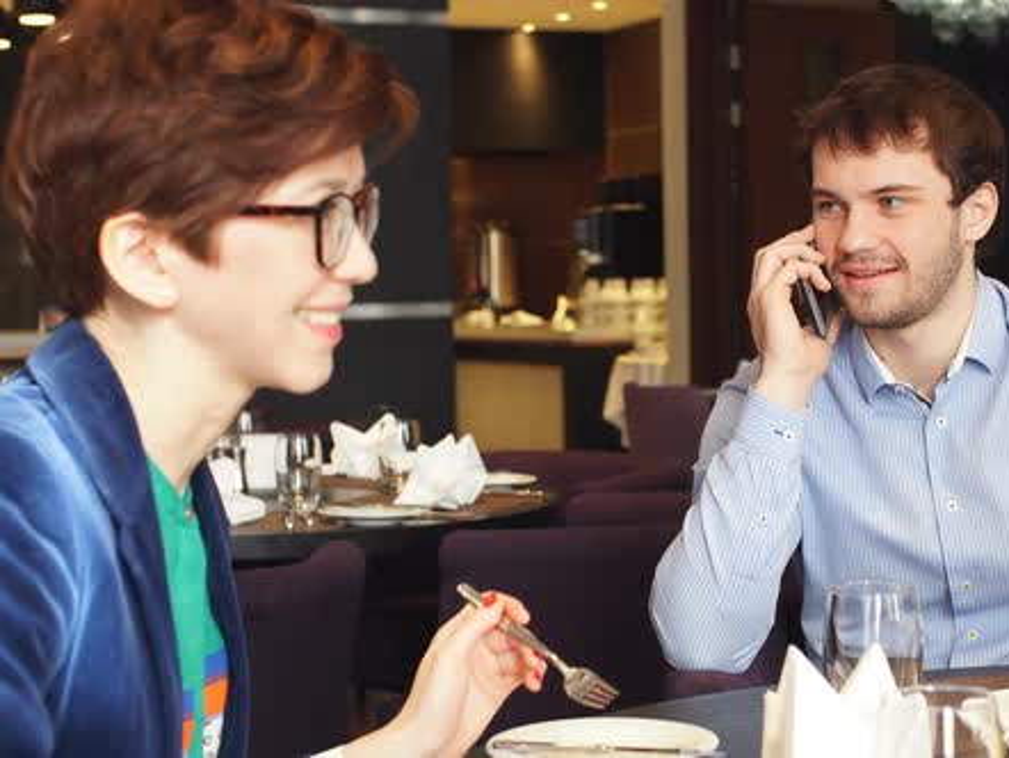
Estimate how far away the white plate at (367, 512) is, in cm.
347.9
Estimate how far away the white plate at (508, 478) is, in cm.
391.7
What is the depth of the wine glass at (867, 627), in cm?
196.4
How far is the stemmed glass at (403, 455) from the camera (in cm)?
389.0
